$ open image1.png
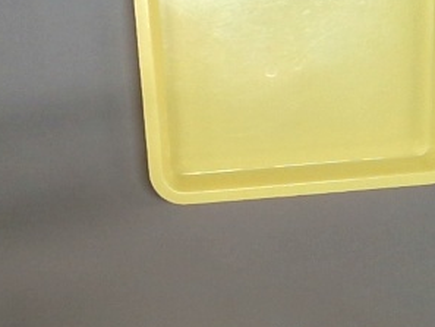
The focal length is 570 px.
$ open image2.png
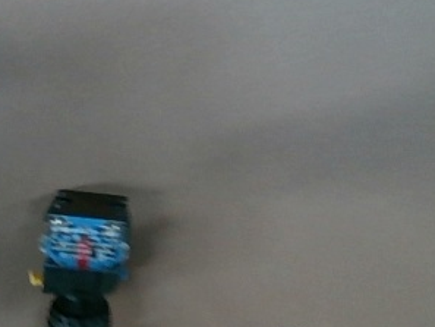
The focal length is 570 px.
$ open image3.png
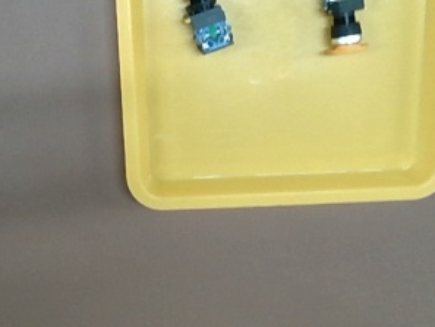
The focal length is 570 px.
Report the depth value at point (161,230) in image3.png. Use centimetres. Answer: 62.7 centimetres.
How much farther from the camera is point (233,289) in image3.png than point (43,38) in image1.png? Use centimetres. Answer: 8.9 centimetres.
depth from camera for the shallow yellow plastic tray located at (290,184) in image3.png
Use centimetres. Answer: 61.4 centimetres.
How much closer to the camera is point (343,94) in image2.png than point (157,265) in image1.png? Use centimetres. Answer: 39.5 centimetres.
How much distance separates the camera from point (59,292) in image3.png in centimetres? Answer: 63.5 centimetres.
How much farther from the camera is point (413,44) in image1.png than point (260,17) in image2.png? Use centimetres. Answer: 37.9 centimetres.
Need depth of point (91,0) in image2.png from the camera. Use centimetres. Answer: 22.8 centimetres.
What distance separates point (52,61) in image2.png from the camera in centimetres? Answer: 23.4 centimetres.
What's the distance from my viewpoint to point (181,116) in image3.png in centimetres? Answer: 59.4 centimetres.
